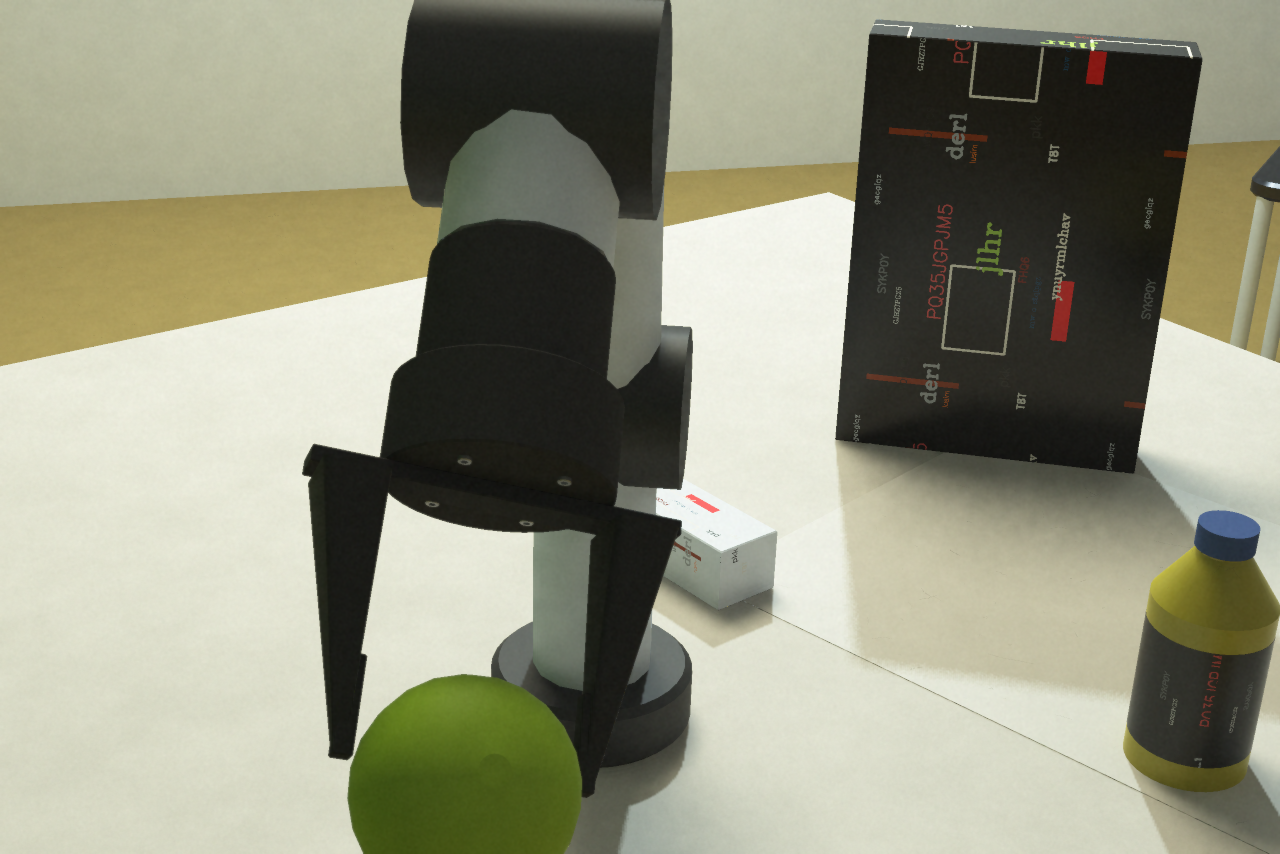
Q: What is the range offset of the bottle at [1203, 660] behind point [558, 177]?
A: 27.0 cm
Q: Camera-to-point [41, 295] range?
A: 345.8 cm
Q: How do point [1050, 314] and point [114, 311] compare, which is closer to the camera?
A: point [1050, 314]
Q: Depth check: which is nearer the camera, point [441, 288] or point [1173, 556]?
A: point [441, 288]
Q: Which is the closer of the two, point [506, 471] or the box at [1012, 240]?
A: point [506, 471]
